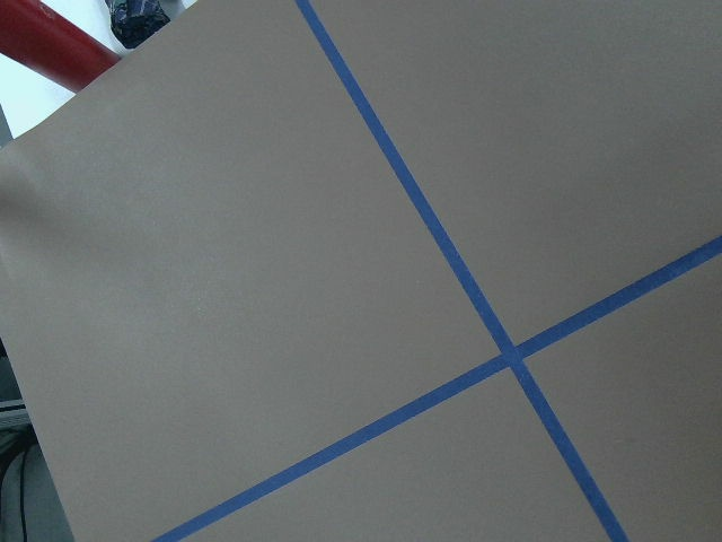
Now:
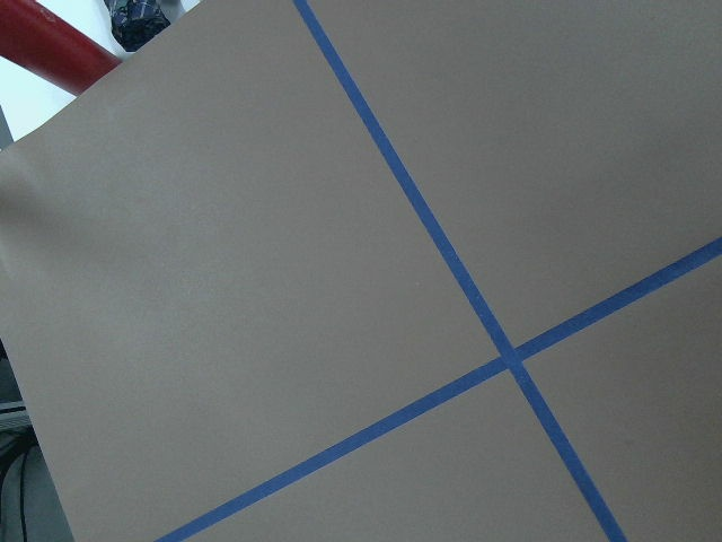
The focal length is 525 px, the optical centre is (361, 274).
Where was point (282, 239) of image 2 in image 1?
[282, 237]
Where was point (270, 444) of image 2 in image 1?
[270, 442]
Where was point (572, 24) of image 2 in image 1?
[573, 21]
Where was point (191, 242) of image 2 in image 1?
[191, 239]
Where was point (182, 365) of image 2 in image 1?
[181, 363]
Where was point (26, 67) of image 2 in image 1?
[26, 64]
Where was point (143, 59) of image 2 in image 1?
[143, 56]
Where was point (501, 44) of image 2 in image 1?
[502, 41]
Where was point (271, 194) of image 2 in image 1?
[271, 192]
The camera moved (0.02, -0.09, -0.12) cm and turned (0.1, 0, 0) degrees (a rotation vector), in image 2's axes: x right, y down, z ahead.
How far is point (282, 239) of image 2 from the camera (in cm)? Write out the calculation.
Same point in image 1: (282, 237)
Lens distortion: small
Without the rotation = (282, 237) rotated by (-0.1, 0, 0) degrees = (282, 238)
Disparity in y = 238 - 239 = -1 px, too small to triangulate
Depth by eye ≈ 42.7 cm
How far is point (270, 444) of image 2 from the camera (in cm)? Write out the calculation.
Same point in image 1: (270, 442)
Lens distortion: small
Without the rotation = (270, 442) rotated by (-0.1, 0, 0) degrees = (270, 443)
Disparity in y = 443 - 444 = -1 px, too small to triangulate
Depth by eye ≈ 41.2 cm
